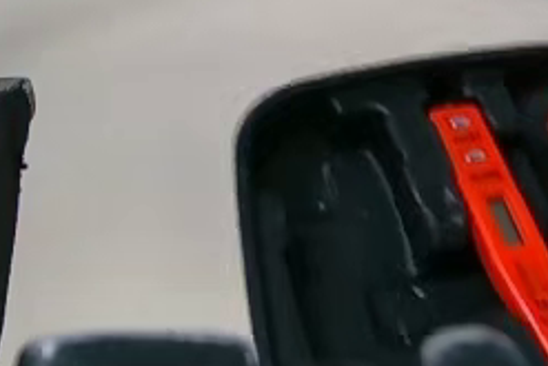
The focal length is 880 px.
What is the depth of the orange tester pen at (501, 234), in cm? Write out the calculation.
True size ~ 1.8 cm
Edges: (476, 247), (532, 220)
Size in pixels = sqrt((532 - 476)**2 + (247 - 220)**2) = 62 px
Depth = focal length * true size / size in pixels = 880 * 1.8 / 62 = 25.5 cm
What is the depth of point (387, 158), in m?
0.273
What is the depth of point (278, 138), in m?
0.272
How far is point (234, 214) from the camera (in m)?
0.278
